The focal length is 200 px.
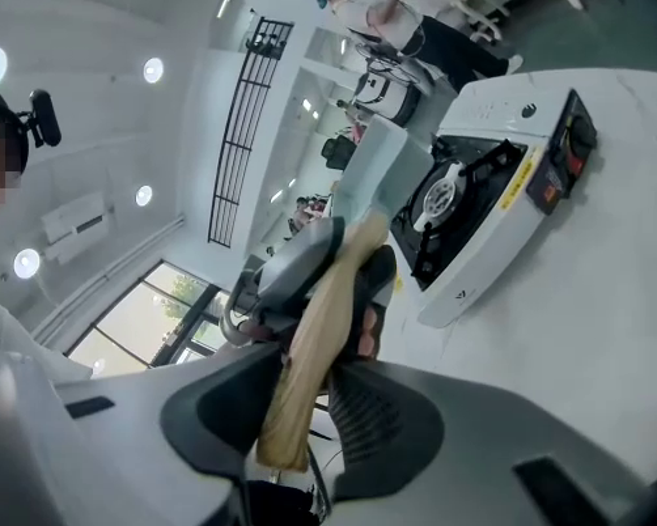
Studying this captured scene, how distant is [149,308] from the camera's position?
11.201 ft

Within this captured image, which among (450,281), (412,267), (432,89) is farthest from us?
(432,89)

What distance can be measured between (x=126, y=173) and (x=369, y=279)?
16.953ft

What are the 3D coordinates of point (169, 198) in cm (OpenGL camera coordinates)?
(-421.2, 170.7, -411.2)

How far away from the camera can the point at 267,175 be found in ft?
14.028

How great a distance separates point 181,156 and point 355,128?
14.176 feet

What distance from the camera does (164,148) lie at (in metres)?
3.209

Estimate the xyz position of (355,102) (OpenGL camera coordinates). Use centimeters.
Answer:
(54.4, 280.0, -287.9)

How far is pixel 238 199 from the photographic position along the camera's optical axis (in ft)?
14.891

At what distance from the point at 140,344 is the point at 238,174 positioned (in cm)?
441.0

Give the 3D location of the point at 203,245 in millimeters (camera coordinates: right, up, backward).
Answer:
(-3655, 491, -5094)

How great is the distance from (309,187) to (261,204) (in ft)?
4.532

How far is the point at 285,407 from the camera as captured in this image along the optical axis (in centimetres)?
7.6

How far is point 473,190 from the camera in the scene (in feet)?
0.752

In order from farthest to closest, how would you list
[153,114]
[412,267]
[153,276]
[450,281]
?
[153,276] → [153,114] → [412,267] → [450,281]

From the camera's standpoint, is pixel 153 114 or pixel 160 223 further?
pixel 160 223

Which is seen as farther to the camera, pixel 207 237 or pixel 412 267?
pixel 207 237

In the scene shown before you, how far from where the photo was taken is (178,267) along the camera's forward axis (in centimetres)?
443.1

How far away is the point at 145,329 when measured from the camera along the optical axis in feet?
10.168

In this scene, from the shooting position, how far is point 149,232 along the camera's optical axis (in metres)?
3.907

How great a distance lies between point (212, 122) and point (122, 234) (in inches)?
132.93

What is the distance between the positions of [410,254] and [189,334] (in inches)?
188.20
